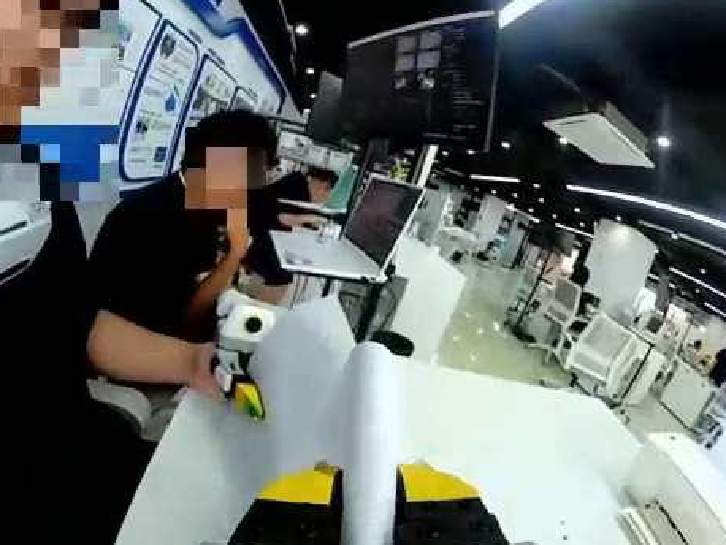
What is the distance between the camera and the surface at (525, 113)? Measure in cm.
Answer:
340.0cm
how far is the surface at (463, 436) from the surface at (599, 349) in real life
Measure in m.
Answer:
2.490m
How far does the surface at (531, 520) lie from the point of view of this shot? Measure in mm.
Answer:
357mm
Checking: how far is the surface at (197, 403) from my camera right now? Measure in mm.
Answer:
413mm
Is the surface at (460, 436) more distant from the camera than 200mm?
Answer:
Yes
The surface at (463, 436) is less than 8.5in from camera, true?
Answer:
No
